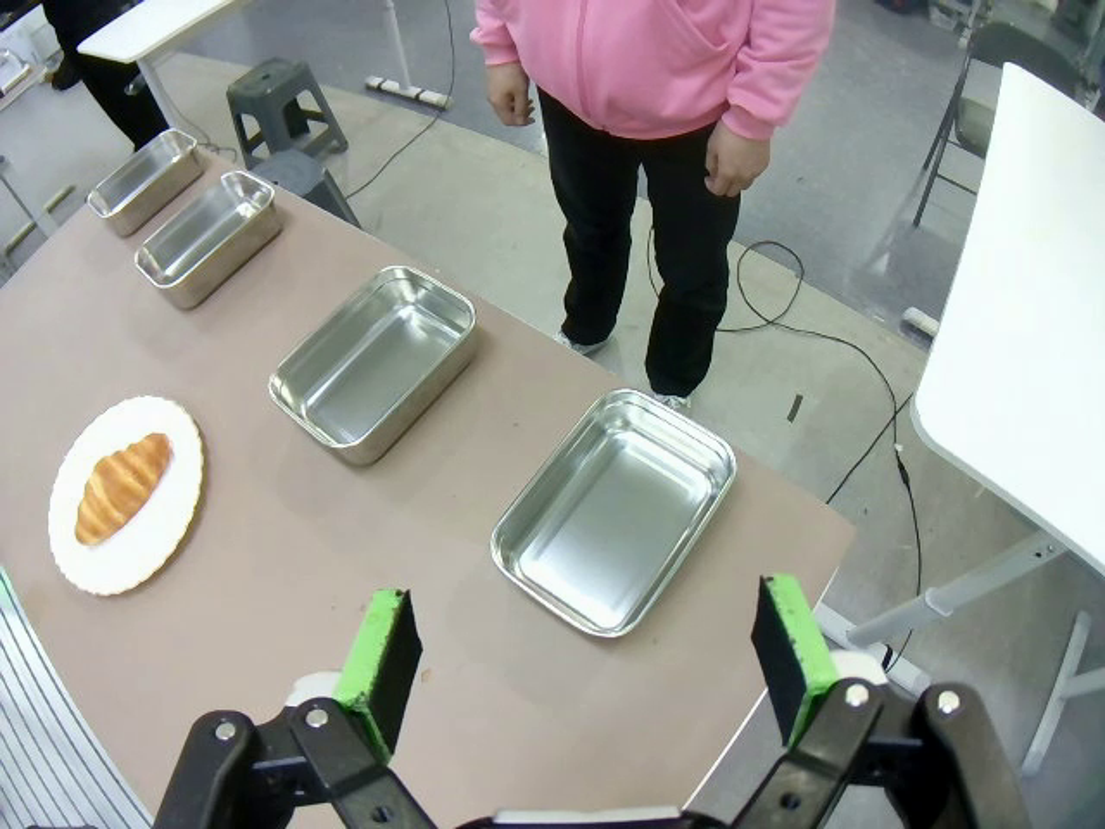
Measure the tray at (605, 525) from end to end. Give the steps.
True size ≈ 18.6 cm
Edge pixels: (546, 604), (679, 415)
Apparent size = sqrt((679 - 546)^2 + (604 - 415)^2) = 231 px
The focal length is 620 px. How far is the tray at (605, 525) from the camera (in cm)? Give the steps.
Depth = focal length * true size / apparent size = 620 * 18.6 / 231 = 49.9 cm
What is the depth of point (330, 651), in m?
0.468
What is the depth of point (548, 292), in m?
1.829
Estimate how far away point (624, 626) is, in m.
0.452
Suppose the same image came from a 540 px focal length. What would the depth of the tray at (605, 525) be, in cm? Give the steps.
Depth = focal length * true size / apparent size = 540 * 18.6 / 231 = 43.5 cm
